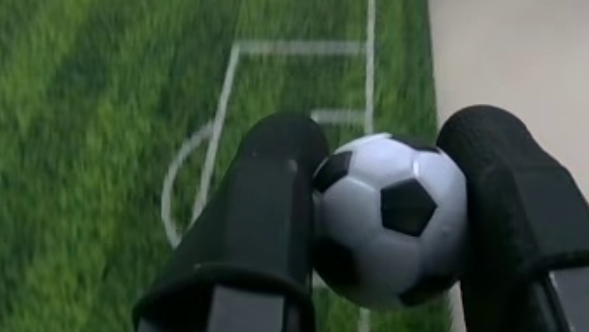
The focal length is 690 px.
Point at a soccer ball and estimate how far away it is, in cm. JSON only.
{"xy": [391, 192], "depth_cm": 8.0}
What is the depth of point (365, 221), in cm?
7.9
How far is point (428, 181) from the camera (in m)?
0.080
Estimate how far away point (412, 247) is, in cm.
7.8
